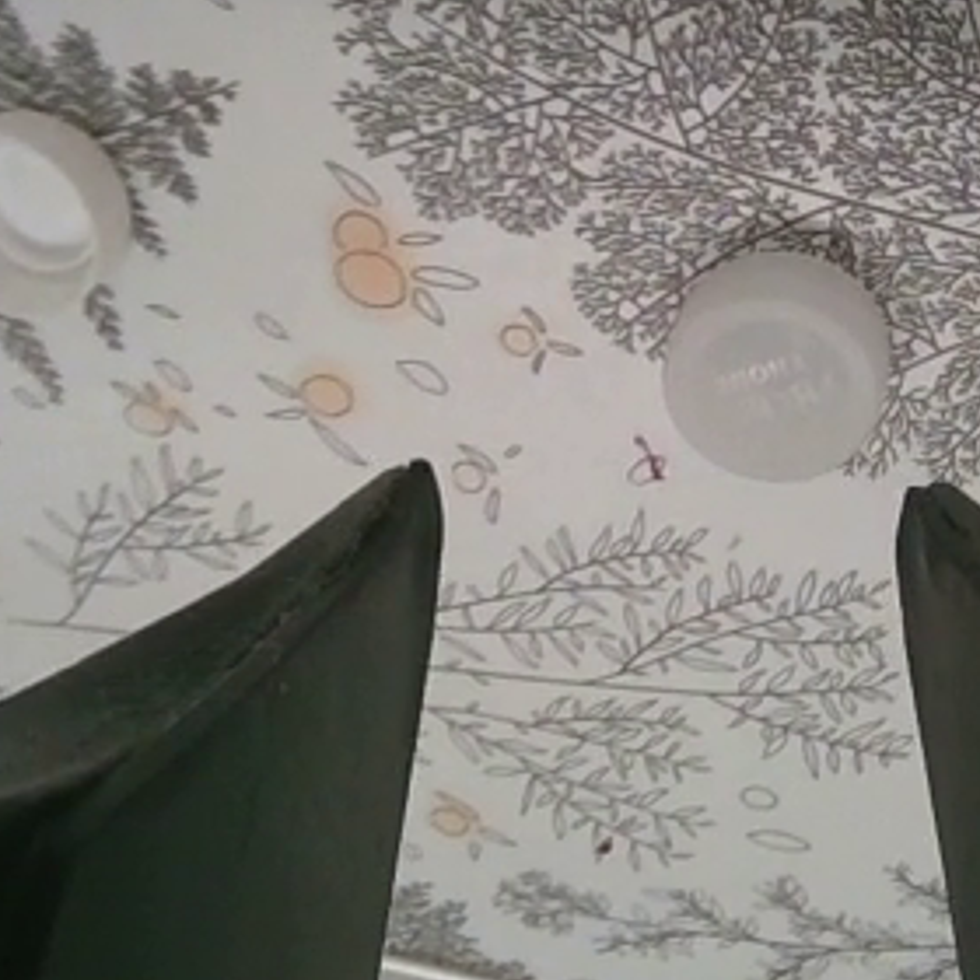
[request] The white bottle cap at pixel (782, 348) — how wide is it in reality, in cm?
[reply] 3.3 cm.
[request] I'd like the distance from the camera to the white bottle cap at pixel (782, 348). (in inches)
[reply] 7.6 in.
